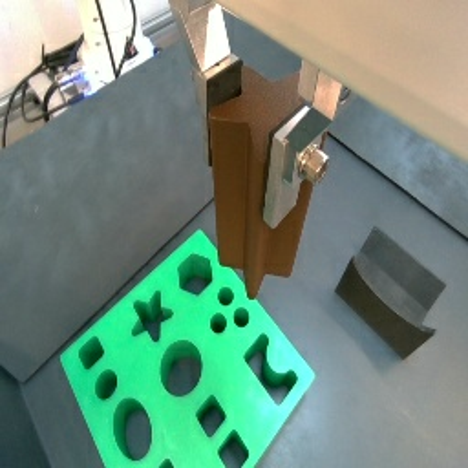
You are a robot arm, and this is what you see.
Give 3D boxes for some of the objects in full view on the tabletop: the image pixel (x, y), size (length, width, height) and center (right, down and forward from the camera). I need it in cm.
black curved block: [382, 284]; [11.8, 11.2, 6.2]; [24.0, 5.8, 43.6] cm

